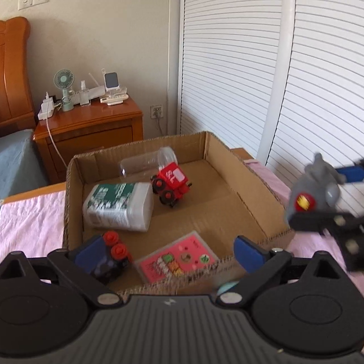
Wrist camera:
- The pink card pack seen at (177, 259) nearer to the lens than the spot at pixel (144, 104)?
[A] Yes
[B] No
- [A] Yes
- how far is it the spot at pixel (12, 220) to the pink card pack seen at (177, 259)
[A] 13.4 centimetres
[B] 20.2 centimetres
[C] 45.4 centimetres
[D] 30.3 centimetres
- [D] 30.3 centimetres
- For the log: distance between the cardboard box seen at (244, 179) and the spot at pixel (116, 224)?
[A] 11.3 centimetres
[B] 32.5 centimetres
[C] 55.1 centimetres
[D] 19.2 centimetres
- [D] 19.2 centimetres
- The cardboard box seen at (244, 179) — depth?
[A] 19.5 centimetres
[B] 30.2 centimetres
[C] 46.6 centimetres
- [B] 30.2 centimetres
